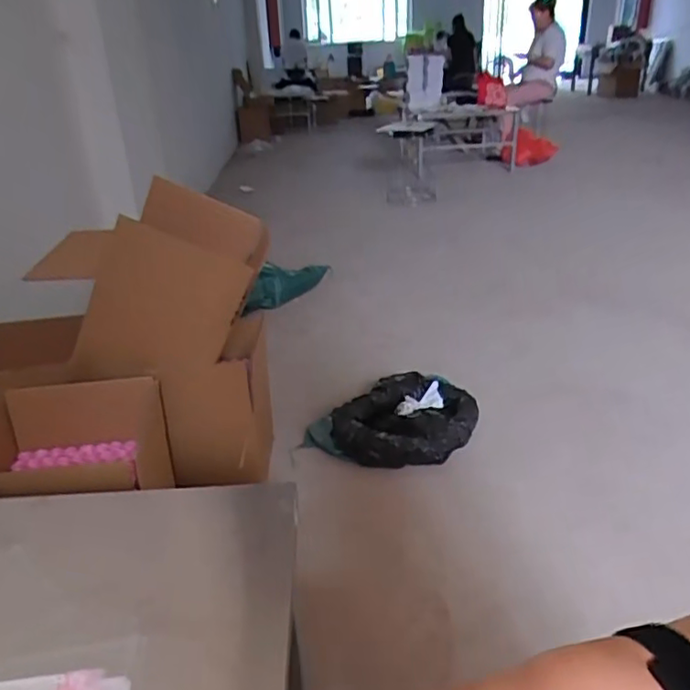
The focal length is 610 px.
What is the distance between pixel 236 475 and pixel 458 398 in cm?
70.5

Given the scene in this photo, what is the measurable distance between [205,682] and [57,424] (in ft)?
2.88

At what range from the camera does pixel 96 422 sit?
1285 mm

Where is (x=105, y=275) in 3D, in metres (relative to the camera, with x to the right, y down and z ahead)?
(-0.488, -0.141, 1.235)

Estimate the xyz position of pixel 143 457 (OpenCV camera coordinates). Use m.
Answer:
(-0.443, 0.246, 1.330)

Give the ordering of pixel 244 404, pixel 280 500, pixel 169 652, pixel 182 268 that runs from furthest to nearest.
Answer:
pixel 244 404 > pixel 182 268 > pixel 280 500 > pixel 169 652

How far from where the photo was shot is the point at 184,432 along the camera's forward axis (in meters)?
1.33

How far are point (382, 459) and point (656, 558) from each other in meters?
0.70

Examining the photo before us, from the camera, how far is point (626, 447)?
164.2cm

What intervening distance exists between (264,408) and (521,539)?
699 mm

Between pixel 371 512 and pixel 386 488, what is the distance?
3.11 inches

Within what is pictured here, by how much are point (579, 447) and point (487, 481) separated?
287mm

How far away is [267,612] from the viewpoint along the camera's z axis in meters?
0.63

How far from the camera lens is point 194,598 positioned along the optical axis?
0.63m

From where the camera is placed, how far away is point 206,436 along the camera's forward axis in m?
1.36

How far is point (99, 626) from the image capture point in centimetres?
59.9

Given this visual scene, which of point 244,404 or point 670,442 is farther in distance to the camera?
point 670,442

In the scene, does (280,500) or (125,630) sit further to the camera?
(280,500)

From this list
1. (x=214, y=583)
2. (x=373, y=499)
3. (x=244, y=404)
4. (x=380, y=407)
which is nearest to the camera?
(x=214, y=583)

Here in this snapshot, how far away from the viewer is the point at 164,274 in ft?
4.02

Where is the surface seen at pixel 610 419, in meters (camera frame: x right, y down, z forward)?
(0.737, 0.207, 1.680)

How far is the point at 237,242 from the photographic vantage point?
1437mm

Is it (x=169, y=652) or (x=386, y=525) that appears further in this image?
(x=386, y=525)
